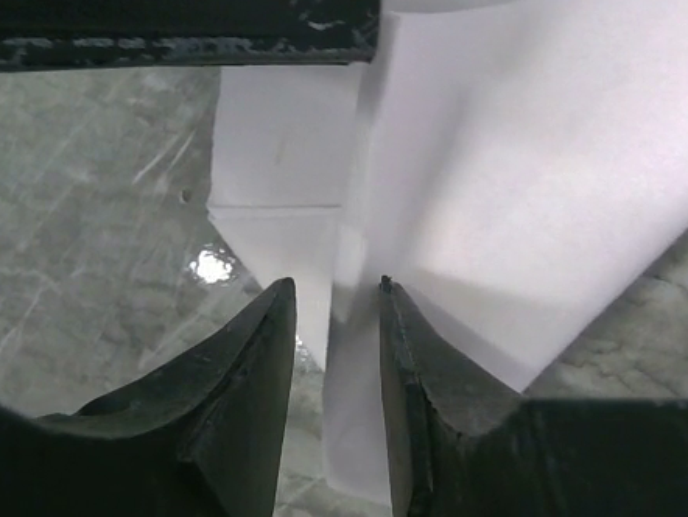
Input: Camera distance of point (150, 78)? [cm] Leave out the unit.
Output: 21.5
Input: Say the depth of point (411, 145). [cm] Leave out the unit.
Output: 14.6
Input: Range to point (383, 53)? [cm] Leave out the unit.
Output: 14.1
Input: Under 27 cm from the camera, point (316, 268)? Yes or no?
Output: yes
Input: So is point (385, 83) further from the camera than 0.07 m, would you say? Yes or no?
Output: yes
